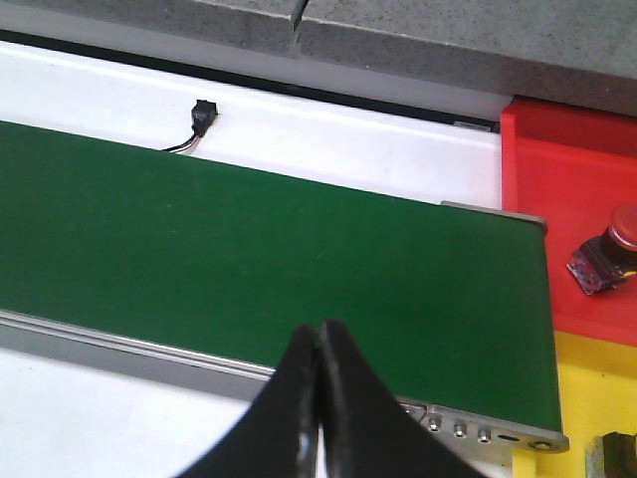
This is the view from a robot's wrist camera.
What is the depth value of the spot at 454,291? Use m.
Approx. 0.323 m
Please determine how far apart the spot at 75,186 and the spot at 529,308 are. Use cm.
Approx. 32.3 cm
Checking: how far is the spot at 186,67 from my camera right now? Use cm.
Approx. 54.5 cm
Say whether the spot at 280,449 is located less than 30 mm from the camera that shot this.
No
